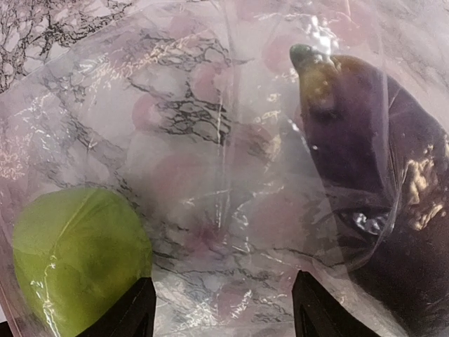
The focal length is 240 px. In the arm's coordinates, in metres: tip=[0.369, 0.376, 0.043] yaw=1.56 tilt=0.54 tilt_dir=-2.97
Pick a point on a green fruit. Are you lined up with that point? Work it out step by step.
Green fruit: at (81, 246)
Going straight down, the gripper lands at: (229, 265)
Offset right in the picture ≈ -0.050 m
Offset up in the picture ≈ 0.021 m
Picture right, in the arm's axes = (cos(yaw), sin(yaw)) = (cos(1.56), sin(1.56)) = (0.011, 1.000)
Picture up, in the arm's axes = (-sin(yaw), cos(yaw)) = (-1.000, 0.011)
Move = offset right × picture right + offset up × picture up = -0.050 × (0.011, 1.000) + 0.021 × (-1.000, 0.011) = (-0.022, -0.050) m
Goal = tip + move = (0.369, 0.376) + (-0.022, -0.050) = (0.347, 0.326) m
Distance to move = √((-0.022)² + (-0.050)²) = 0.055 m
Lined up (within 0.02 m)? 0.055 ≥ 0.02, so no
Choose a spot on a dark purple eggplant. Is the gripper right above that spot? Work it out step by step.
Dark purple eggplant: at (374, 143)
Going straight down, the gripper lands at: (229, 265)
Offset right in the picture ≈ 0.083 m
Offset up in the picture ≈ 0.065 m
Picture right, in the arm's axes = (cos(yaw), sin(yaw)) = (cos(1.56), sin(1.56)) = (0.011, 1.000)
Picture up, in the arm's axes = (-sin(yaw), cos(yaw)) = (-1.000, 0.011)
Move = offset right × picture right + offset up × picture up = 0.083 × (0.011, 1.000) + 0.065 × (-1.000, 0.011) = (-0.064, 0.084) m
Goal = tip + move = (0.369, 0.376) + (-0.064, 0.084) = (0.305, 0.460) m
Distance to move = √((-0.064)² + 0.084²) = 0.106 m
Lined up (within 0.02 m)? 0.106 ≥ 0.02, so no
